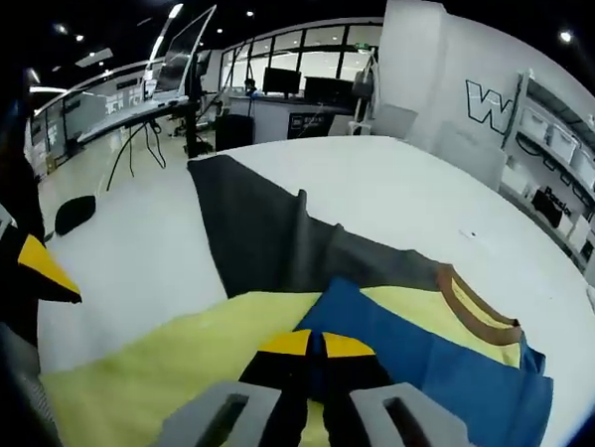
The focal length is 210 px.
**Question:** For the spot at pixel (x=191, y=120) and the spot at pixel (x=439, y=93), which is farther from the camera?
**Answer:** the spot at pixel (x=439, y=93)

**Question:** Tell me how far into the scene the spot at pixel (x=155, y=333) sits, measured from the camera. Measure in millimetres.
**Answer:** about 108 millimetres

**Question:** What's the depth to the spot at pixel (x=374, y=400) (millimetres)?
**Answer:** about 44 millimetres

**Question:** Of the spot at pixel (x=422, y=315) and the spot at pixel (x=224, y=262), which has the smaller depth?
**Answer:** the spot at pixel (x=422, y=315)

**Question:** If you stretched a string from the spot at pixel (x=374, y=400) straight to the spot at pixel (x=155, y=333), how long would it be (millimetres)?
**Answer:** about 142 millimetres

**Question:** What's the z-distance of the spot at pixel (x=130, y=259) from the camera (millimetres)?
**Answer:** about 160 millimetres

